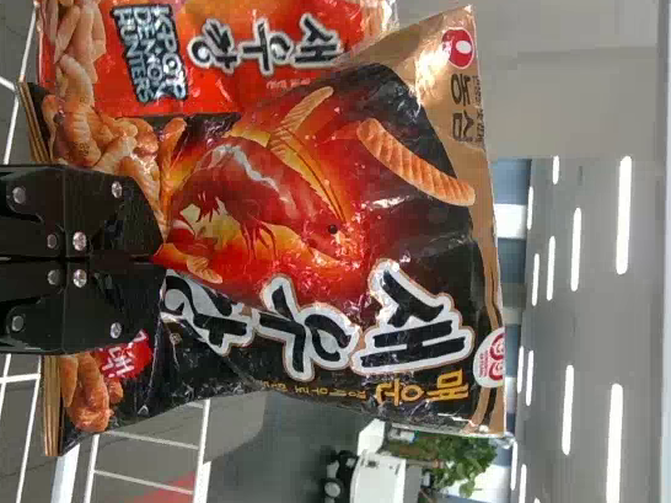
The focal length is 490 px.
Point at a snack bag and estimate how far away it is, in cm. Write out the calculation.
Location: (144, 38)
Edge pixels: (39, 40), (361, 40)
Size in the image = 361 - 39 = 322 px
Physical size ≈ 18.4 cm
Depth = focal length · physical size / size in the image = 490 · 18.4 / 322 = 28.0 cm
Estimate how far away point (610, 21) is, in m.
1.21
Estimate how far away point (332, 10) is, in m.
0.27
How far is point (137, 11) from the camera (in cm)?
26.0
